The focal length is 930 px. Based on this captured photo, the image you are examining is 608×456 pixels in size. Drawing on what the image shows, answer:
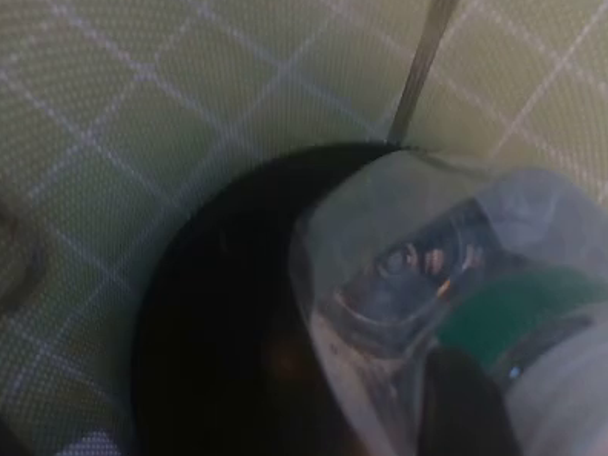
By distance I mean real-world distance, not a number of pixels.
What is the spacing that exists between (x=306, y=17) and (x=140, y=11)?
3.08 inches

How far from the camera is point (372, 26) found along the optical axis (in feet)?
1.468

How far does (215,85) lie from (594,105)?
177 mm

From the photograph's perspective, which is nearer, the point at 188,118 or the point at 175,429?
the point at 175,429

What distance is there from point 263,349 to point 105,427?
0.238 feet

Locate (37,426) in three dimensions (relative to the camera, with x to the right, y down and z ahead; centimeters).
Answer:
(-10.7, 8.0, 37.4)

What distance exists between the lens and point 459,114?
1.428 feet

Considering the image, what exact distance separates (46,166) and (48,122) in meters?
0.021

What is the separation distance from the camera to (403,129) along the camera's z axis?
43.1 centimetres

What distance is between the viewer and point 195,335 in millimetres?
372

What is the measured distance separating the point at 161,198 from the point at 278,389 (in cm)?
10.4

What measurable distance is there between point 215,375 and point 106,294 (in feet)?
0.214

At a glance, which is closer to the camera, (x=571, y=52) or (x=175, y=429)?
(x=175, y=429)

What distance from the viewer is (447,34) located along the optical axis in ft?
1.471

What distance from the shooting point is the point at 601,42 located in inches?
17.75

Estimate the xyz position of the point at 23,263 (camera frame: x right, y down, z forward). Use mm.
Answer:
(-120, 15, 399)

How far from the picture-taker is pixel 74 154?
41.2 centimetres

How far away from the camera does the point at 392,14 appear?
45.0cm

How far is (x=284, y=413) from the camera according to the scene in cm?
35.9

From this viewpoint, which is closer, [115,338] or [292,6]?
[115,338]

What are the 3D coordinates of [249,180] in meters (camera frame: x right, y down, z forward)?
(-0.023, -0.020, 0.399)
